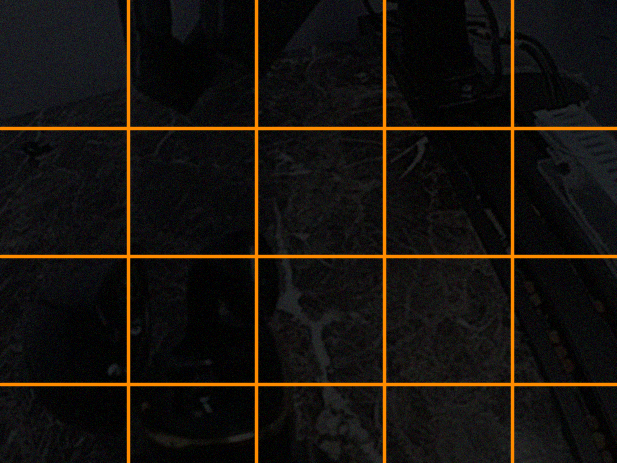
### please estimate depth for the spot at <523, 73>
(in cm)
48.4 cm

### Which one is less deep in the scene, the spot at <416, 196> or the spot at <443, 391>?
The spot at <443, 391>

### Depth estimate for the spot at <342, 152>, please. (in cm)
43.4 cm

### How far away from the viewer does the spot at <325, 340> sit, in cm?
28.7 cm

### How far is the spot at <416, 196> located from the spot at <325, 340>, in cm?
12.7 cm

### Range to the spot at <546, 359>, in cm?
25.0 cm

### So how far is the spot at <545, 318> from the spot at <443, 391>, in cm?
7.0 cm

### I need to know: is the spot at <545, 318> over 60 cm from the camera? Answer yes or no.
No

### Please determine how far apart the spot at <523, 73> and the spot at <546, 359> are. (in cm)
31.6 cm

